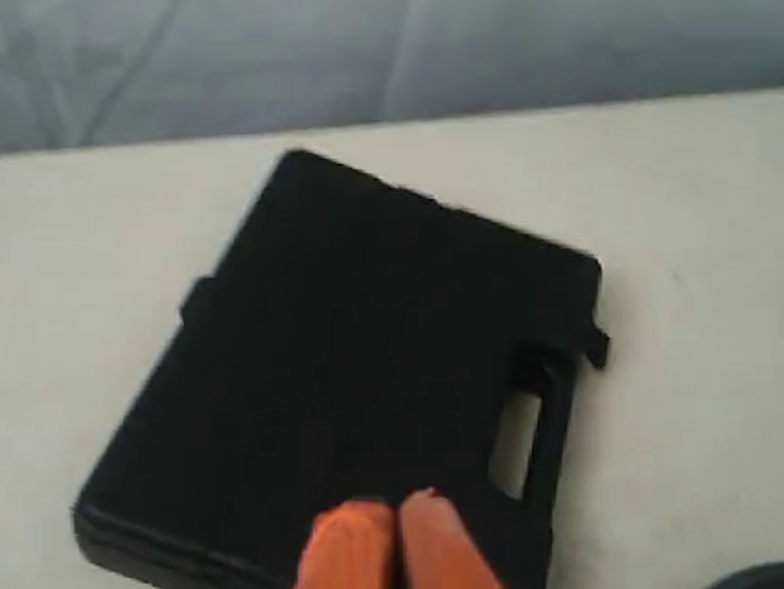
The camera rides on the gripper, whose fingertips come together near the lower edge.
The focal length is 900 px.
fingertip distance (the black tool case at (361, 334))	398 mm
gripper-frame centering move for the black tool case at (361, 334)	left 15 mm / down 114 mm
